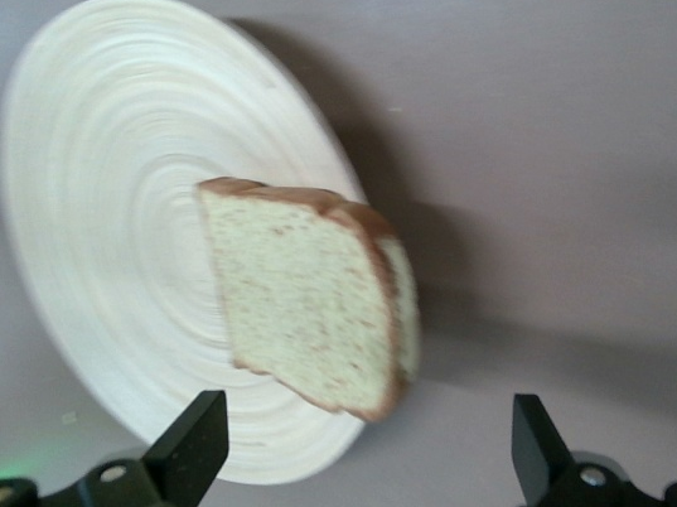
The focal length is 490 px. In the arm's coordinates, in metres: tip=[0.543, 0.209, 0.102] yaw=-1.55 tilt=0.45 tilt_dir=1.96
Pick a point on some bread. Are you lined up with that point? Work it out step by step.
Bread: at (315, 278)
Spot straight below the gripper: (463, 292)
Offset right in the picture ≈ -0.056 m
Offset up in the picture ≈ 0.019 m
Picture right, in the arm's axes = (cos(yaw), sin(yaw)) = (cos(-1.55), sin(-1.55)) = (0.021, -1.000)
Picture up, in the arm's axes = (-sin(yaw), cos(yaw)) = (1.000, 0.021)
Move = offset right * picture right + offset up * picture up = -0.056 * (0.021, -1.000) + 0.019 * (1.000, 0.021) = (0.018, 0.056) m
Goal = tip + move = (0.543, 0.209) + (0.018, 0.056) = (0.561, 0.265) m
Length of the move = sqrt(0.018^2 + 0.056^2) = 0.059 m
Lined up (within 0.02 m)? 0.059 >= 0.02, so no
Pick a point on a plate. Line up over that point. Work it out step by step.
Plate: at (141, 99)
Spot straight below the gripper: (463, 292)
Offset right in the picture ≈ -0.182 m
Offset up in the picture ≈ 0.099 m
Picture right, in the arm's axes = (cos(yaw), sin(yaw)) = (cos(-1.55), sin(-1.55)) = (0.021, -1.000)
Picture up, in the arm's axes = (-sin(yaw), cos(yaw)) = (1.000, 0.021)
Move = offset right * picture right + offset up * picture up = -0.182 * (0.021, -1.000) + 0.099 * (1.000, 0.021) = (0.095, 0.184) m
Goal = tip + move = (0.543, 0.209) + (0.095, 0.184) = (0.638, 0.393) m
Length of the move = sqrt(0.095^2 + 0.184^2) = 0.207 m
Already lined up (within 0.02 m)? 0.207 >= 0.02, so no
